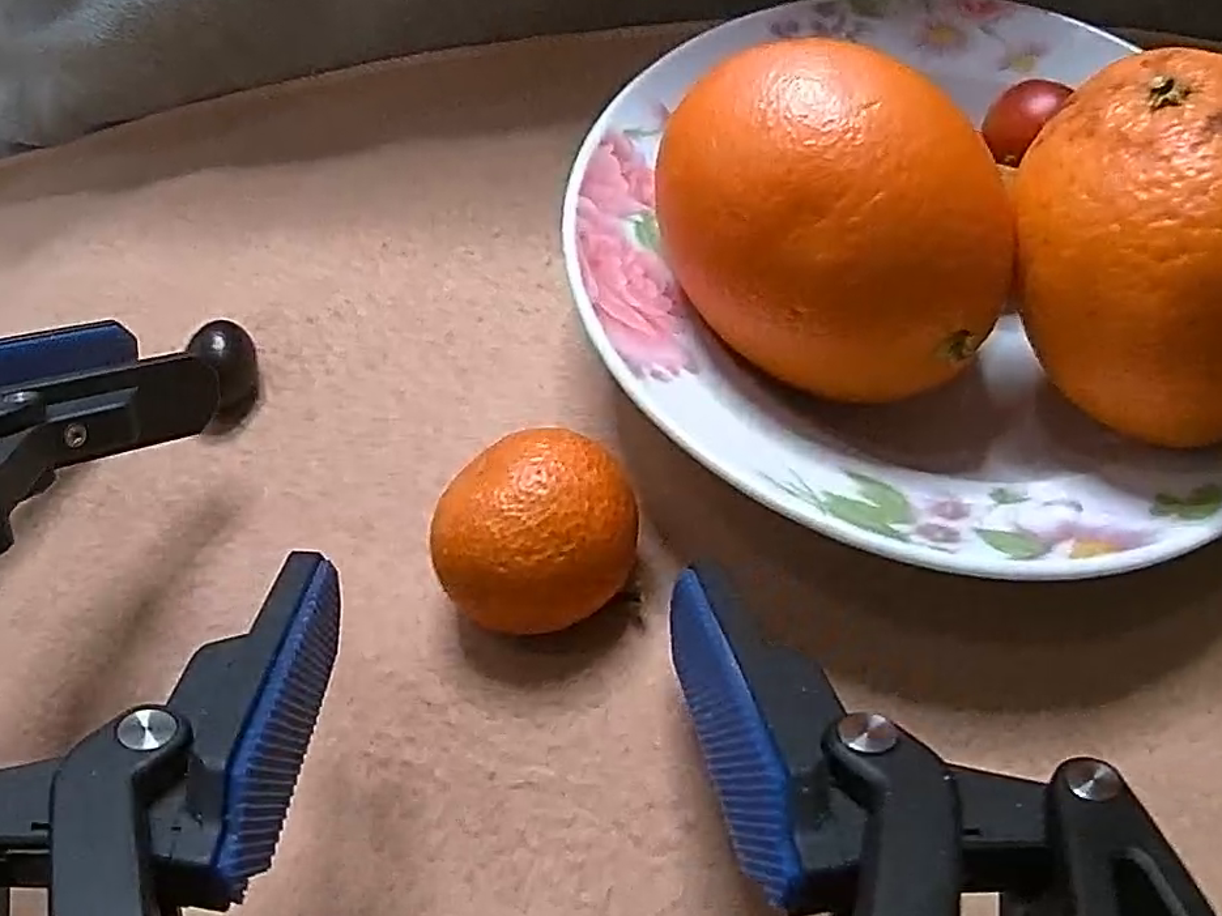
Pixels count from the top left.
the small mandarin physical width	3.6 centimeters
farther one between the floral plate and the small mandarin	the floral plate
